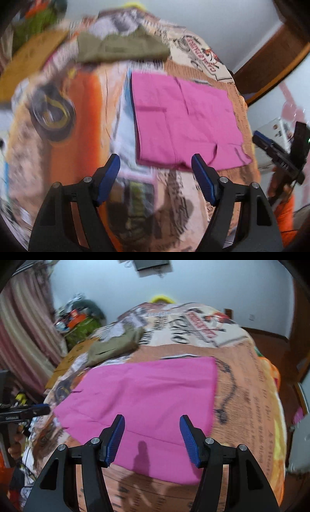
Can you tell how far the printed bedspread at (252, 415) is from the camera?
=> about 7.2in
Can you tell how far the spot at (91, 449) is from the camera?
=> about 2.5in
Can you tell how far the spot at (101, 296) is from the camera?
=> about 48.6in
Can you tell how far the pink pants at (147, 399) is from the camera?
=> about 8.4in
